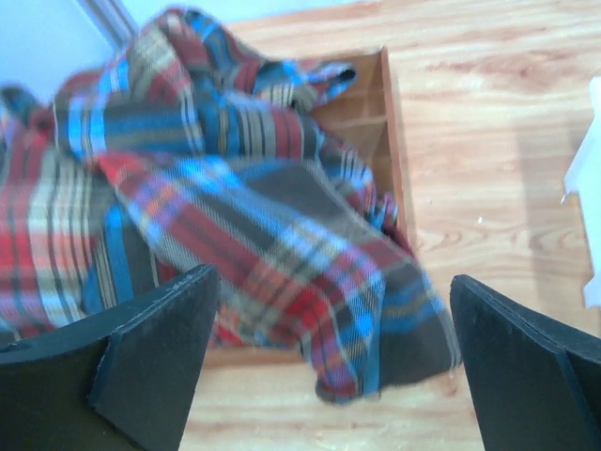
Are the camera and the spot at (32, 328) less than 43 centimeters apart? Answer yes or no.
Yes.

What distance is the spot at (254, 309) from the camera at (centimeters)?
18.1 centimeters or so.

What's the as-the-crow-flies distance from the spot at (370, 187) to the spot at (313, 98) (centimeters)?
They're about 8.6 centimeters apart.

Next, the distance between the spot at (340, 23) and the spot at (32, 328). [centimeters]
42.0 centimeters

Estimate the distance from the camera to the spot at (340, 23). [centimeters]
The spot at (340, 23) sits about 46.2 centimeters away.

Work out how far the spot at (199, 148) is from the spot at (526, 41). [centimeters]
My estimate is 34.9 centimeters.

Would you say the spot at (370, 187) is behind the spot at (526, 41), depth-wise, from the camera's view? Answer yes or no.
No.

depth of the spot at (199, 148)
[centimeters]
21.3 centimeters from the camera.

